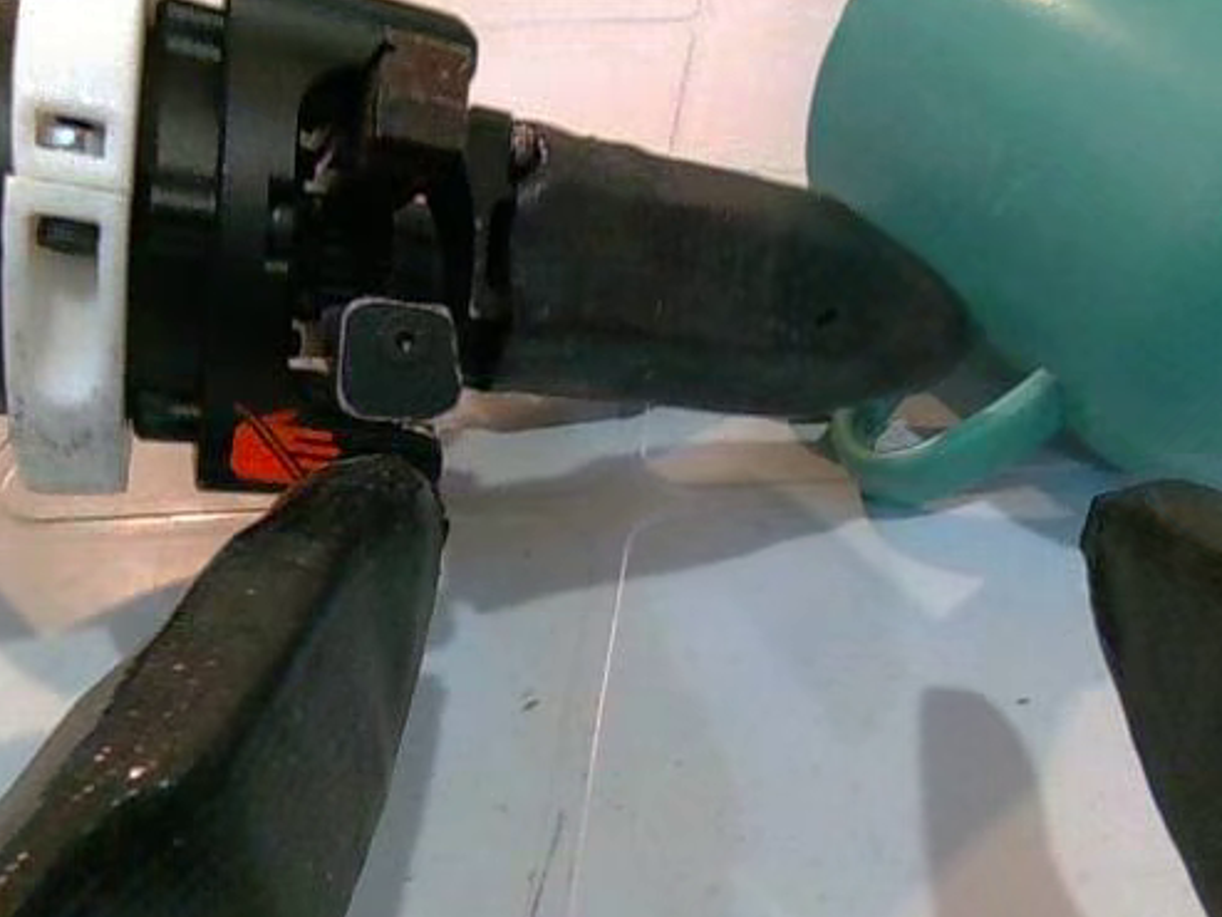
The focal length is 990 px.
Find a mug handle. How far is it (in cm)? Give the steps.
Location: (975, 449)
Endpoints: (844, 464), (1060, 420)
Apparent span = √((1060 - 844)² + (464 - 420)²) = 220 px
True span ≈ 3.4 cm
Distance from the camera = focal length × true span / apparent span = 990 × 3.4 / 220 = 15.3 cm
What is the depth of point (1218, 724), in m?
0.078
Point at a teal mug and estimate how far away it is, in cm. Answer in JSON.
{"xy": [1161, 122], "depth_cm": 12.3}
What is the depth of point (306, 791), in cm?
6.8
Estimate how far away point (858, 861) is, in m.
0.123
